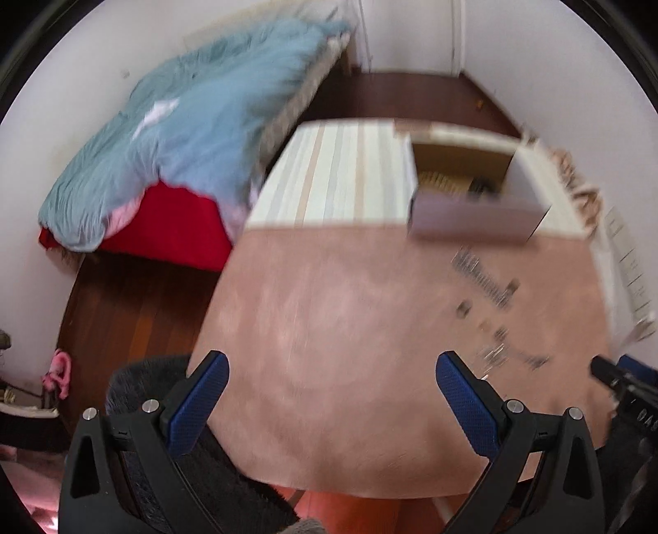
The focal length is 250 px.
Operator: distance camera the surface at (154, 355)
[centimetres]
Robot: about 77.0cm
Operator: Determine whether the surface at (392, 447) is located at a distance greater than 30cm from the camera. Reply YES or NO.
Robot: NO
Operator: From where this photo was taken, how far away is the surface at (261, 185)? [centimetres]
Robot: about 47.7cm
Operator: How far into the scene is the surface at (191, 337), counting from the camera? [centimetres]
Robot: about 78.3cm
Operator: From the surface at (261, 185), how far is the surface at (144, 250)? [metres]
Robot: about 0.532m
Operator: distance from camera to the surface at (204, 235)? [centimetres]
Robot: about 53.9cm
